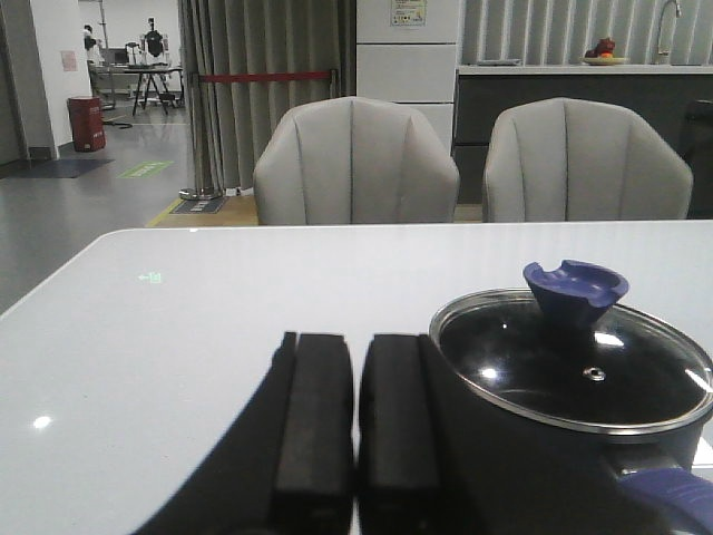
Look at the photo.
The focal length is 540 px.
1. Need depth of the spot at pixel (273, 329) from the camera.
The depth is 0.560 metres.
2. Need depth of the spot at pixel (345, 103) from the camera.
The depth is 1.361 metres.
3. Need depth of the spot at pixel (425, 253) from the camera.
The depth is 0.773 metres.
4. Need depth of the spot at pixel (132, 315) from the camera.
The depth is 0.585 metres.
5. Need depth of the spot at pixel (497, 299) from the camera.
The depth is 0.426 metres.
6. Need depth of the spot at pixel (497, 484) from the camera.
The depth is 0.070 metres.
